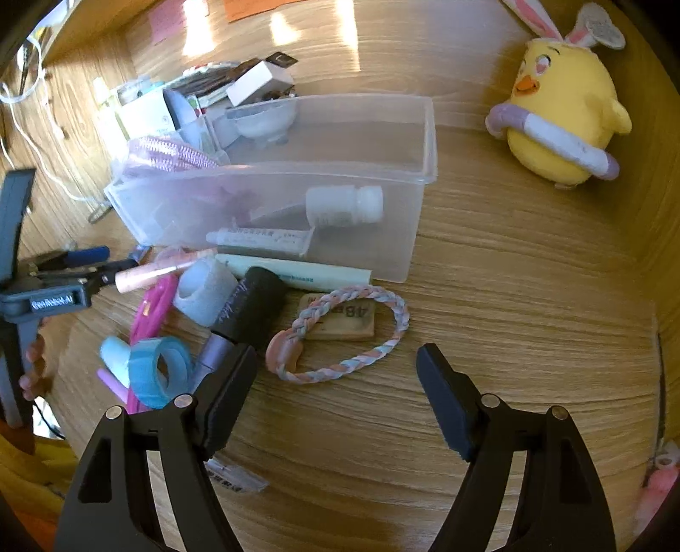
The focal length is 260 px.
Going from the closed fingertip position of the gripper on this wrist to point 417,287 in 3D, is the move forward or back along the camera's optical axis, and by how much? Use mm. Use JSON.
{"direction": "forward", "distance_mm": 20}

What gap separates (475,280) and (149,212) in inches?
9.57

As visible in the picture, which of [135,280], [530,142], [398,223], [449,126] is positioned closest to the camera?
[398,223]

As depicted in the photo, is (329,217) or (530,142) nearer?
(329,217)

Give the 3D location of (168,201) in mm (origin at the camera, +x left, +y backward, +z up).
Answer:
(115, -149, 56)

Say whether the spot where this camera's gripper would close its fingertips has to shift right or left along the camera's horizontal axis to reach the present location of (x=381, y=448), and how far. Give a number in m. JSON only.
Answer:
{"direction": "right", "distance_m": 0.019}

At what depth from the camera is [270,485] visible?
0.298 feet

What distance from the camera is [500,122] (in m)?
0.191

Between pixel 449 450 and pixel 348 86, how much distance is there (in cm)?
41.6

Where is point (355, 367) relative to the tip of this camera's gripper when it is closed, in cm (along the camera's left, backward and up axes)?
(-0.8, 1.1, -0.3)

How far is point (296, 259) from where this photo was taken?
0.165 meters

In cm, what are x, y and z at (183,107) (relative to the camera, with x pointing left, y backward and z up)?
(20.0, -24.8, 23.3)

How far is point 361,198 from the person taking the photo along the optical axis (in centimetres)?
11.0

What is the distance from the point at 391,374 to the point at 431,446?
41 millimetres

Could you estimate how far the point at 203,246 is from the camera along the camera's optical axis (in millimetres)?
190

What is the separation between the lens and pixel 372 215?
0.382 feet

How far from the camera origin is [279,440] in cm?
10.5

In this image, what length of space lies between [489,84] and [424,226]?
0.274m

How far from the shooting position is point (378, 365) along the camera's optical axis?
12.3cm

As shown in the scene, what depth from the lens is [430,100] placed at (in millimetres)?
169

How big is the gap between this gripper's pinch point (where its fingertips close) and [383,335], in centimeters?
2.6

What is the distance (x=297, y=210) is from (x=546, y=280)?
167mm

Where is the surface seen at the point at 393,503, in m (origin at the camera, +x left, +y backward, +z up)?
(-0.025, -0.080, -0.094)

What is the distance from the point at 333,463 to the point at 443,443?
0.050m

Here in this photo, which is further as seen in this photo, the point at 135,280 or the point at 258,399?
the point at 135,280

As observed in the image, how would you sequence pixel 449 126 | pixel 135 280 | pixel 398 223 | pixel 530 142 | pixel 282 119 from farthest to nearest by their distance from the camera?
pixel 449 126
pixel 282 119
pixel 530 142
pixel 135 280
pixel 398 223
